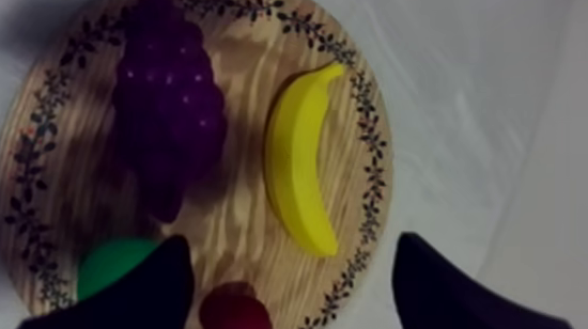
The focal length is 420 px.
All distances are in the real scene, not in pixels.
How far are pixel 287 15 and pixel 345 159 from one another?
0.407 feet

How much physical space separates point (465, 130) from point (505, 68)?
12.1cm

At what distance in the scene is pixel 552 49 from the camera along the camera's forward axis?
1.824 feet

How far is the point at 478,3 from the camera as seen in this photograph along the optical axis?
0.423 metres

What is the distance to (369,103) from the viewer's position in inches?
13.16

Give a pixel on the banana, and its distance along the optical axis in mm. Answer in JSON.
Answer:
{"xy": [304, 160], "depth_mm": 275}

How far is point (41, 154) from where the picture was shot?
204 millimetres

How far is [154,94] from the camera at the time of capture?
0.202 m

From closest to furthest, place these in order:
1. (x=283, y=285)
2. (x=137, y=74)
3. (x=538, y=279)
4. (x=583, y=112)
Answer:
(x=137, y=74) → (x=283, y=285) → (x=538, y=279) → (x=583, y=112)

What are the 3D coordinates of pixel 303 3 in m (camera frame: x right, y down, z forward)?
(0.006, -0.116, 0.284)

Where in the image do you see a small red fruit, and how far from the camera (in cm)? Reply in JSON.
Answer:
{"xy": [235, 318], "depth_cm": 26.2}

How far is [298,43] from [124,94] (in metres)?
0.136

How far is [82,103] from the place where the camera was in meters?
0.215

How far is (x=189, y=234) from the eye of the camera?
0.272 metres

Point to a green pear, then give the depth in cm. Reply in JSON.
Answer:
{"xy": [114, 264], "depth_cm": 20.4}

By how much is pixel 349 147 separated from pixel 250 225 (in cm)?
10.2

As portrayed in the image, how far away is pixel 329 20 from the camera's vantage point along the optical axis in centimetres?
29.9

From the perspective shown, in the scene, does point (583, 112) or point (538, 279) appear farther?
point (583, 112)

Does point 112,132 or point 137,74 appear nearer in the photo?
point 137,74

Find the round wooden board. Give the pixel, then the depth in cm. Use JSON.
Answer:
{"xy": [249, 224], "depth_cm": 29.7}

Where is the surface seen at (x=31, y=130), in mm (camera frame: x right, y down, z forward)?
(-146, -20, 198)
